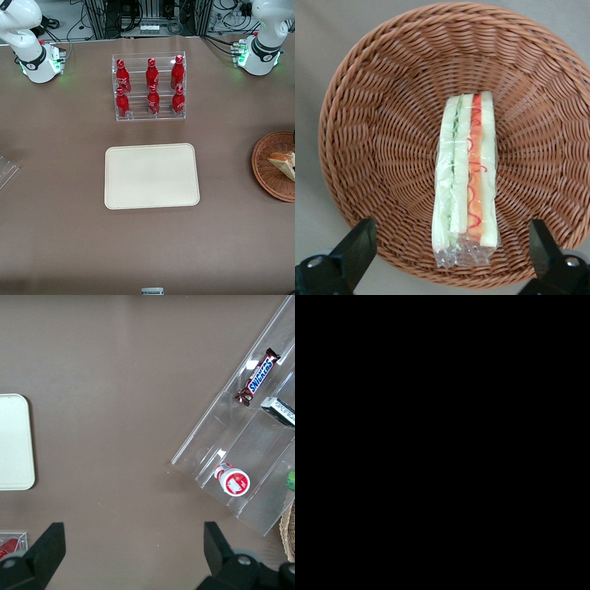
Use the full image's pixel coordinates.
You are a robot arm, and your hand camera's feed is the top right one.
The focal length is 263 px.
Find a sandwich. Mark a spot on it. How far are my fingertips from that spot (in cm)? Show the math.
Where the fingertips would meet: at (455, 222), depth ≈ 16.3 cm
Sandwich: at (463, 179), depth ≈ 21.0 cm
Forward = object depth - fingertip depth = 21.0 - 16.3 = 4.7 cm
Right of the fingertips ≈ 0.4 cm
Down from the fingertips ≈ -2.0 cm
Distance = √(forward² + right² + down²) = √(4.7² + 0.4² + (-2.0)²) = 5.1 cm
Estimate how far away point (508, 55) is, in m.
0.25
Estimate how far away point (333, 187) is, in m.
0.28
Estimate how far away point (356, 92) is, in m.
0.27
